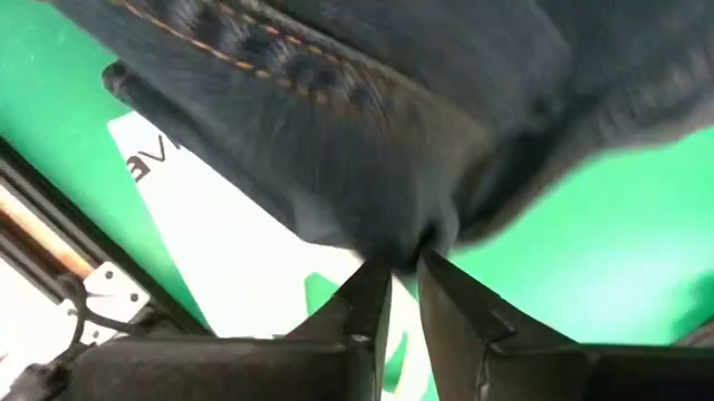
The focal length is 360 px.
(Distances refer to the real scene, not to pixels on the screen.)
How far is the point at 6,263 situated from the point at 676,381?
0.46 m

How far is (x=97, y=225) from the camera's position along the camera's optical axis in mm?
336

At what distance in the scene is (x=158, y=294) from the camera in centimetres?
34.5

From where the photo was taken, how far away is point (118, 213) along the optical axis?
0.33 m

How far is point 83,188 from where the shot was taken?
328 millimetres

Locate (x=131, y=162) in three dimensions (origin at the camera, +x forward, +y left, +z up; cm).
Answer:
(32.1, 20.5, 3.8)

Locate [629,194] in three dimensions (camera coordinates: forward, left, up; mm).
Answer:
(346, -261, 9)

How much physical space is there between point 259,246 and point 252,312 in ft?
0.23

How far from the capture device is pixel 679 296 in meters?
0.37

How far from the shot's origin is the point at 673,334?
0.38 metres

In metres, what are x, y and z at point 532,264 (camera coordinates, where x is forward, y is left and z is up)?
(0.360, -0.173, -0.061)

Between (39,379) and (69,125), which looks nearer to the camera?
(39,379)

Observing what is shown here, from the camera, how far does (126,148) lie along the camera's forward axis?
0.32 meters

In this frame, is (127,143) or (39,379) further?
(127,143)

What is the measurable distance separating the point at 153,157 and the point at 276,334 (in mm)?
202

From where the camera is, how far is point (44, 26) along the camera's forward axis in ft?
0.95

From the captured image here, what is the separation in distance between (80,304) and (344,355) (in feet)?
1.32

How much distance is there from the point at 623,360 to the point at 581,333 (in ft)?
1.38

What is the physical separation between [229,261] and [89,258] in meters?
0.12

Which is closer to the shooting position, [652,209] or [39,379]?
[39,379]

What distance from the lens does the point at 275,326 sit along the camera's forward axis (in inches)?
14.10
